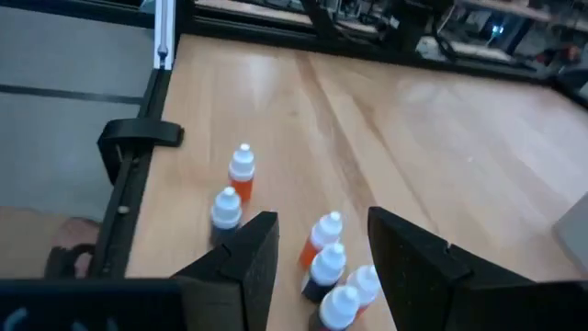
> Would moving the gripper leftward in the image take it from the small white-capped bottle at column 327, row 229 toward the cap at column 225, row 211?
yes
> If the cap at column 225, row 211 is tapped gently on its left side as the camera sees it, so it shifts a bit, are the small white-capped bottle at column 327, row 229 and the cap at column 225, row 211 further apart or closer together afterwards?
closer together
